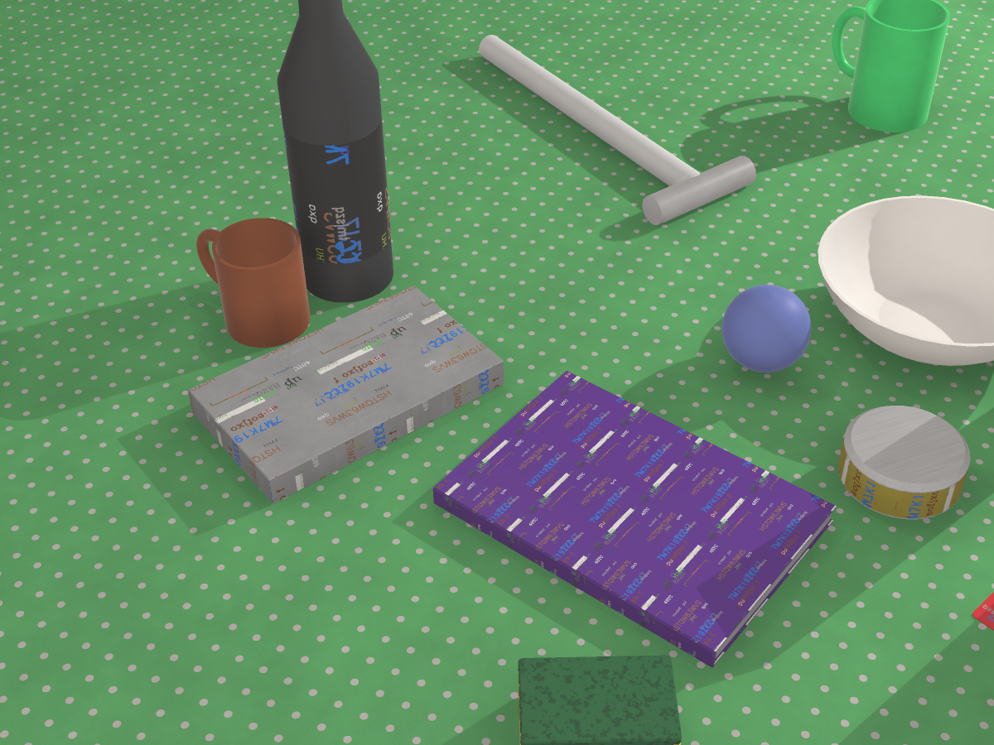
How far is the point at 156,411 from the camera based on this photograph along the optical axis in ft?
3.40

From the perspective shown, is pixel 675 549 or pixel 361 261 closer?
pixel 675 549

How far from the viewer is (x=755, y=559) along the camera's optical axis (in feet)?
2.96

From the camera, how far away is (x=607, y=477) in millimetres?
959

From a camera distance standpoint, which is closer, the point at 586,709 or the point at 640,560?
the point at 586,709

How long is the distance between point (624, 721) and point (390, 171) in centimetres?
64.8

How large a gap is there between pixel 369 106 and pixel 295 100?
56 mm

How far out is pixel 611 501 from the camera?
94.2 cm

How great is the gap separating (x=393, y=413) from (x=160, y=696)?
262 mm

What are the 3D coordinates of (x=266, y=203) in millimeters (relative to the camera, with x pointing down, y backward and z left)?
(-152, -1243, 207)

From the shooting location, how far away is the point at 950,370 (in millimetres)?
1062

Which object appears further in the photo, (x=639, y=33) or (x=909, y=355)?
(x=639, y=33)

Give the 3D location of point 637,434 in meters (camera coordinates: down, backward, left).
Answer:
(0.044, -0.991, -0.101)

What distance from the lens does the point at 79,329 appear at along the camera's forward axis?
43.77 inches

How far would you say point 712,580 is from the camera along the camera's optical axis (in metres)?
0.89

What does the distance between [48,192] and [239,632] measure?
0.56m

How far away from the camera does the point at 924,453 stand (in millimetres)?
946
